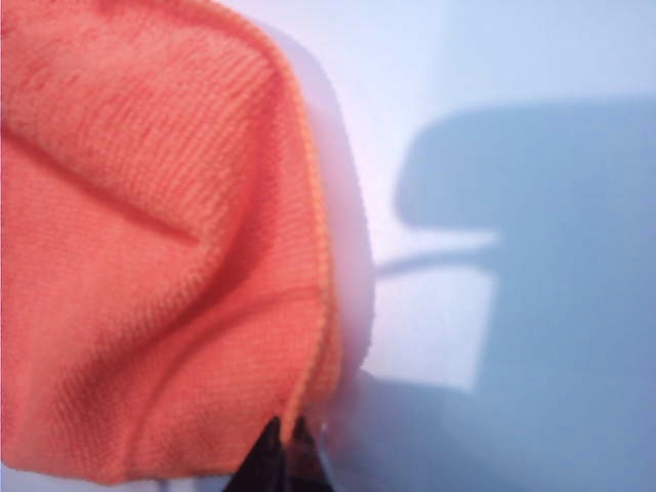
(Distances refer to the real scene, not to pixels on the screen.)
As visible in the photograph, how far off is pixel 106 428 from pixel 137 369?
0.020 metres

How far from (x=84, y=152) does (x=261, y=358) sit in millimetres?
66

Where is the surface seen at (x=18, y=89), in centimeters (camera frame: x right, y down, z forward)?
(-8.0, -3.9, 11.9)

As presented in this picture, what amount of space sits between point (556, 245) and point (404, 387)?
1.88 inches

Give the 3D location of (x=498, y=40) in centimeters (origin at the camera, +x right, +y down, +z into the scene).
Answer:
(3.5, -4.4, 10.1)

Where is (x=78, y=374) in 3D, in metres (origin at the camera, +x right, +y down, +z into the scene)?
(-0.066, 0.034, 0.121)

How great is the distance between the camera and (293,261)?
10.6 centimetres

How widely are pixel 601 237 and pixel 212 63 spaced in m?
0.092

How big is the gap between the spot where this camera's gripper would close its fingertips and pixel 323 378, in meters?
0.012

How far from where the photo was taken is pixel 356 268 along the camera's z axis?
0.376 ft

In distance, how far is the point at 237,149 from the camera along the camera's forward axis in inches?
4.08

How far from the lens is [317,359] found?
0.331ft

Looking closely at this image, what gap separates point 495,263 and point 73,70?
0.367 ft

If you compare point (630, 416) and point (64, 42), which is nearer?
point (630, 416)

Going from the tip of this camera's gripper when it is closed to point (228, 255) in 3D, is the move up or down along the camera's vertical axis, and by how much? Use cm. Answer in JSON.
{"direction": "up", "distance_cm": 3.5}

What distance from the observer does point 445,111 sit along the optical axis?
10.5 cm

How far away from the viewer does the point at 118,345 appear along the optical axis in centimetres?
11.9

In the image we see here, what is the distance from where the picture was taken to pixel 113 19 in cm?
12.2

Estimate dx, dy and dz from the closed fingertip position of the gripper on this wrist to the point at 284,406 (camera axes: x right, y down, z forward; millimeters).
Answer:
(-2, -2, 6)

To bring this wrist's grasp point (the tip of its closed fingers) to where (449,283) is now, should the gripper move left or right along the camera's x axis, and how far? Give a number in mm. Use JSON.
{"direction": "right", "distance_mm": 36}

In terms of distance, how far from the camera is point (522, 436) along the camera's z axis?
0.105 metres

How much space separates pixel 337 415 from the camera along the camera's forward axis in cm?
11.8

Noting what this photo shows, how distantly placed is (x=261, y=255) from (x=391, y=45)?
0.057 m

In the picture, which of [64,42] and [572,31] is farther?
[64,42]

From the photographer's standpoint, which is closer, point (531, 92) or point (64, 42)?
point (531, 92)
